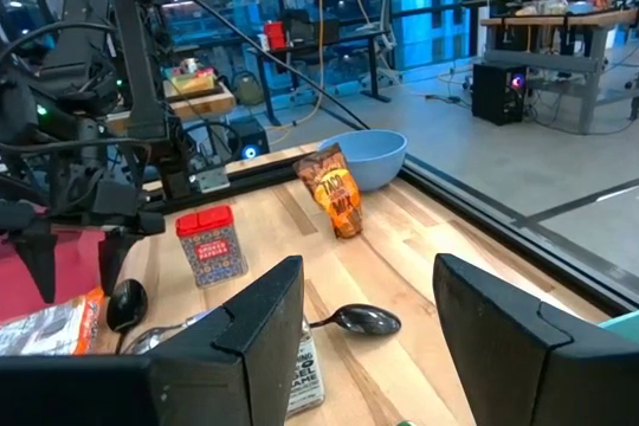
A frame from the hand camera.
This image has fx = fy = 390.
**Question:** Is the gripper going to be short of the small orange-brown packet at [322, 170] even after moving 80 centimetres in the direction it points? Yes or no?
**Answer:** no

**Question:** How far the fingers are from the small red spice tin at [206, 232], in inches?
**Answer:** 14.7 inches

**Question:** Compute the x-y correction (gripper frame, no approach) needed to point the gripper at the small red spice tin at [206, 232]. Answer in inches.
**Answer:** 6.5 inches left, then 4.9 inches down

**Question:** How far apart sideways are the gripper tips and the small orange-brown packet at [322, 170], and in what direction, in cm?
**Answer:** 3.5 centimetres left

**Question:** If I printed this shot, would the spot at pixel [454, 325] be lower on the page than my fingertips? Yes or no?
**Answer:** yes

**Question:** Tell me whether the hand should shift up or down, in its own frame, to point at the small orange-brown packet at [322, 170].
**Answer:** down

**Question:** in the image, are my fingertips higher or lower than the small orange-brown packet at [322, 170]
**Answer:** lower

